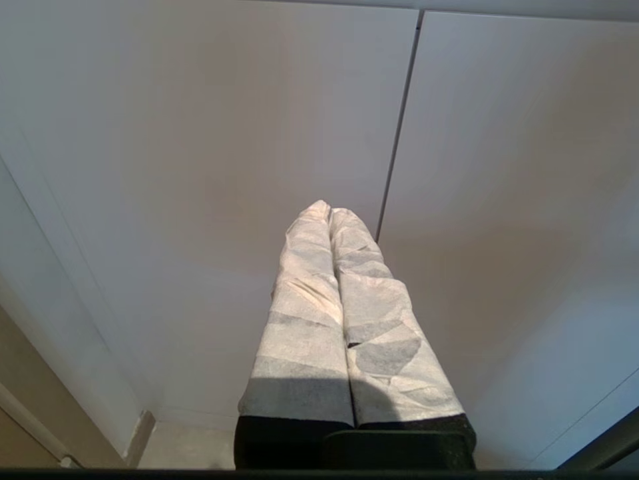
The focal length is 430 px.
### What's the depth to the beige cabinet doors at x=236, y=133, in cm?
49.9 cm

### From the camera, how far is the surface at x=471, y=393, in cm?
86.9 cm

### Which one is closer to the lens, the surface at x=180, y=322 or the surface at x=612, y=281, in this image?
the surface at x=612, y=281

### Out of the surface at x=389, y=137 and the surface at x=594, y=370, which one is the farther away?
the surface at x=594, y=370

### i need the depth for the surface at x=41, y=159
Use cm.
55.1 cm

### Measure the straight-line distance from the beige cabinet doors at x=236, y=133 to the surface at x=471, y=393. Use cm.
68.9 cm

